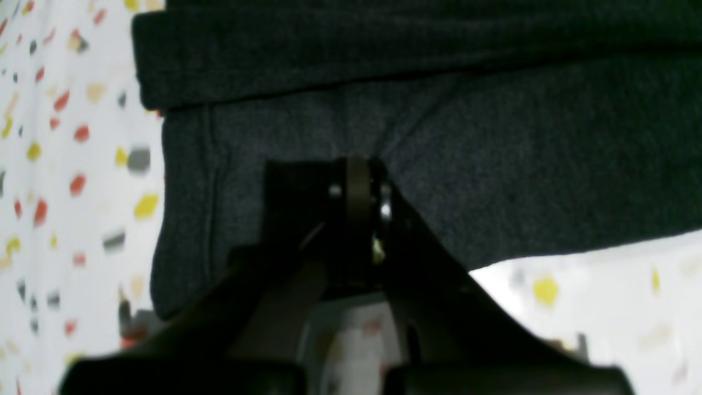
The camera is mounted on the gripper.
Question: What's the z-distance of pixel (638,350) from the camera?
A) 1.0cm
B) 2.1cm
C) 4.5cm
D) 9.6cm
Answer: D) 9.6cm

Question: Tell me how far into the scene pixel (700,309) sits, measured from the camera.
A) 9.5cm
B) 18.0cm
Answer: A) 9.5cm

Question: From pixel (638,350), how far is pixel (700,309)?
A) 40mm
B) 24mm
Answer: B) 24mm

